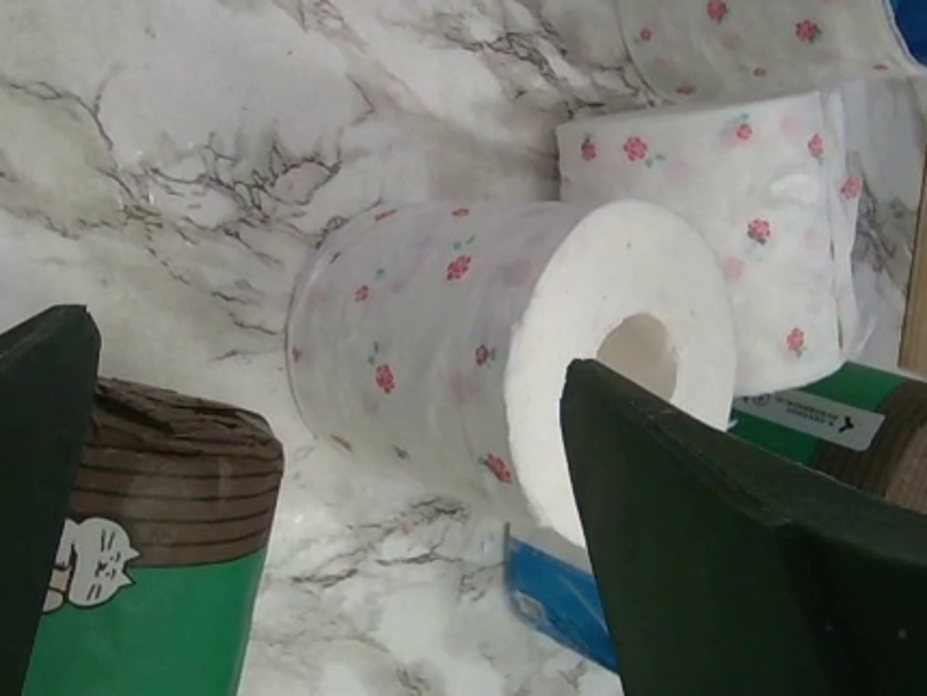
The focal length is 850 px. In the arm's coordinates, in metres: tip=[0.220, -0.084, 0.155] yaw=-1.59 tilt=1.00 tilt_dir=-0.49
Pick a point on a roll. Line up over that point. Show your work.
Roll: pixel (439, 318)
Where the gripper would land: (63, 323)
Gap right in the image: about 0.086 m
Gap up in the image: about 0.004 m
Image right, in the arm's axes = (cos(yaw), sin(yaw)) = (cos(-1.59), sin(-1.59)) = (-0.019, -1.000)
Image up, in the arm's axes = (-sin(yaw), cos(yaw)) = (1.000, -0.019)
Move = gap right * image right + gap up * image up = 0.086 * (-0.019, -1.000) + 0.004 * (1.000, -0.019) = (0.002, -0.086) m
Target = tip + move = (0.220, -0.084) + (0.002, -0.086) = (0.222, -0.170) m
Length of the move = sqrt(0.002^2 + (-0.086)^2) = 0.086 m
Lined up to begin with (within 0.02 m)? 0.086 >= 0.02, so no
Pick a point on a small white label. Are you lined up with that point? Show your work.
Small white label: pixel (828, 420)
Where the gripper would land: (63, 323)
Gap right in the image: about 0.330 m
Gap up in the image: about -0.056 m
Image right, in the arm's axes = (cos(yaw), sin(yaw)) = (cos(-1.59), sin(-1.59)) = (-0.019, -1.000)
Image up, in the arm's axes = (-sin(yaw), cos(yaw)) = (1.000, -0.019)
Move = gap right * image right + gap up * image up = 0.330 * (-0.019, -1.000) + (-0.056) * (1.000, -0.019) = (-0.062, -0.329) m
Target = tip + move = (0.220, -0.084) + (-0.062, -0.329) = (0.158, -0.413) m
Length of the move = sqrt((-0.062)^2 + (-0.329)^2) = 0.335 m
Lined up (within 0.02 m)? 0.335 >= 0.02, so no
